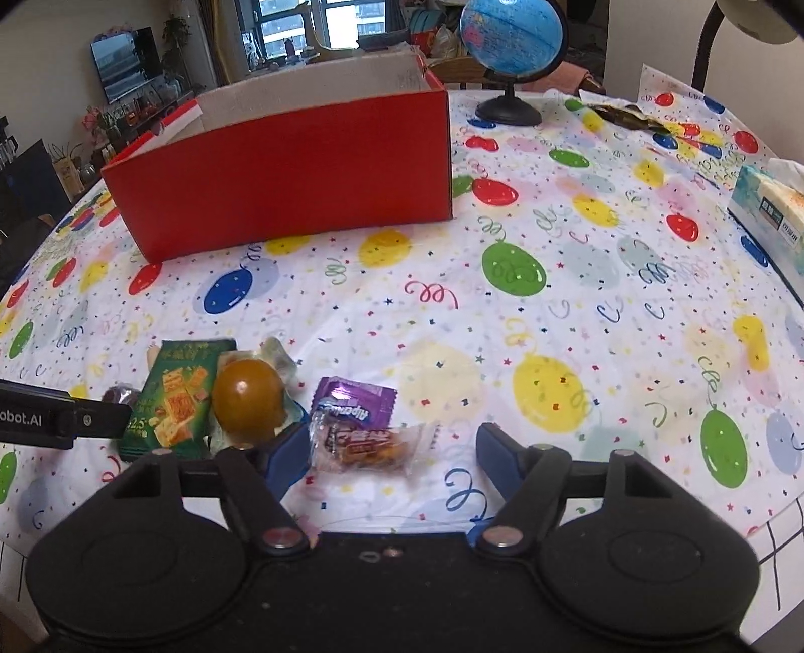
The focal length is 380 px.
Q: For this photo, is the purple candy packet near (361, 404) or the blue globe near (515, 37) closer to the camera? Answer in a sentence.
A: Looking at the purple candy packet near (361, 404) and the blue globe near (515, 37), what sits nearer the lens is the purple candy packet.
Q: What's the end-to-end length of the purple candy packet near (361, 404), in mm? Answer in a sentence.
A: Lengthwise, the purple candy packet near (361, 404) comes in at around 39 mm.
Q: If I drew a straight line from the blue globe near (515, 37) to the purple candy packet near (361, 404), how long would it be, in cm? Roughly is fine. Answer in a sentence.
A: The segment joining the blue globe near (515, 37) and the purple candy packet near (361, 404) has a length of 44 cm.
